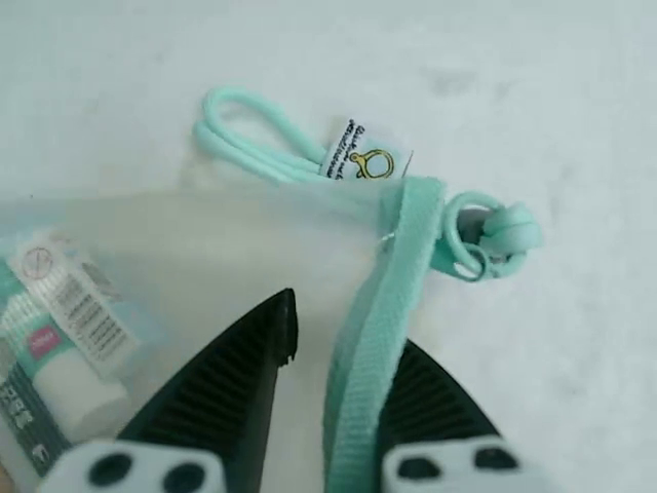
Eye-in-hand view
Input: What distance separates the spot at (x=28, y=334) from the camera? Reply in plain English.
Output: Looks like 14.1 cm.
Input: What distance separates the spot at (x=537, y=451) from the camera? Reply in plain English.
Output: Looks like 13.9 cm.
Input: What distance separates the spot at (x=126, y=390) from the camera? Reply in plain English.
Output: Looks like 14.7 cm.
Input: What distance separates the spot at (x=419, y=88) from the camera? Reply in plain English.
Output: Looks like 16.5 cm.
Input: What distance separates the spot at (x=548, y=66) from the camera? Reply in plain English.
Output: Looks like 16.4 cm.
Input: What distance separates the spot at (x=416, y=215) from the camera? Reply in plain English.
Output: Looks like 11.8 cm.
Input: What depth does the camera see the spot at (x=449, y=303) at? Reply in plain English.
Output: Somewhere near 15.0 cm.
